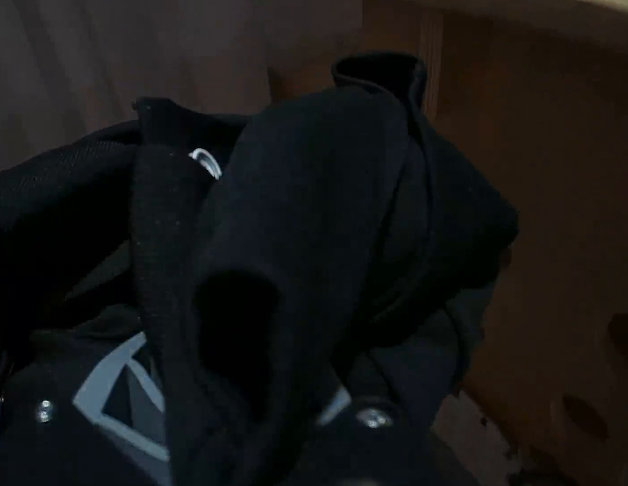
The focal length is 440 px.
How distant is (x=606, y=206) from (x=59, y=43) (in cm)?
84.3

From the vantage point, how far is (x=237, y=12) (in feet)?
2.94

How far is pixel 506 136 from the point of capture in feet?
1.03

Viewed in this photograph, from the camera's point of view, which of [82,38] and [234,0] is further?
[234,0]

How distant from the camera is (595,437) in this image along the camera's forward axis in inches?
14.09

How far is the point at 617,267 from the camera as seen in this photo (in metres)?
0.29

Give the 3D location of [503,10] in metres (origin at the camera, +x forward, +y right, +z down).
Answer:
(0.192, 0.089, -0.104)

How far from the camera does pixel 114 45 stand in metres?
0.76

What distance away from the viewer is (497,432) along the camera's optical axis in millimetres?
429

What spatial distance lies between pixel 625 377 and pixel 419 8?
29.2 cm

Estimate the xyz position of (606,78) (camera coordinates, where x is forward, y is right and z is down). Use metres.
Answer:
(0.237, 0.166, -0.088)

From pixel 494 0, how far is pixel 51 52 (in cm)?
80.4

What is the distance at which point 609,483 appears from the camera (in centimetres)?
35.9

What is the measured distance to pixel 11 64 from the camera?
2.202 feet

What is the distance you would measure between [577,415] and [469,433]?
0.400ft

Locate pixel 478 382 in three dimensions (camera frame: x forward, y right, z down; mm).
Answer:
(467, 170, 143)

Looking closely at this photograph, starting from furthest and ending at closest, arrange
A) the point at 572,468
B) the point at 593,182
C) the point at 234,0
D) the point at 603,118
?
the point at 234,0 > the point at 572,468 > the point at 593,182 > the point at 603,118

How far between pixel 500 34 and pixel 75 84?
0.77 meters

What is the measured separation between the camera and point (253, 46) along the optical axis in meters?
0.97

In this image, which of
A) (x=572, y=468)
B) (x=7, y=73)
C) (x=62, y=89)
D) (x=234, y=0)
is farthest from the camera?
(x=234, y=0)

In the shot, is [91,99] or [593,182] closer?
[593,182]

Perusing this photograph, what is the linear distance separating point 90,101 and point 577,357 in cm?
86.6

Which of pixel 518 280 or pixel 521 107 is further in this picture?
pixel 518 280
